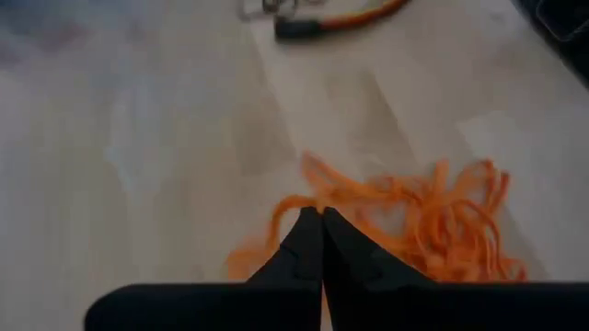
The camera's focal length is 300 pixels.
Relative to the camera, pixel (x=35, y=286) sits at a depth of 19.8 centimetres.
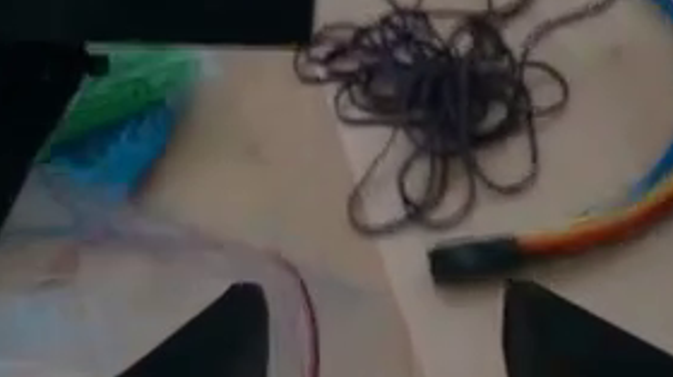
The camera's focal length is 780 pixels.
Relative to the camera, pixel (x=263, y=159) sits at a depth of 42.0 centimetres.
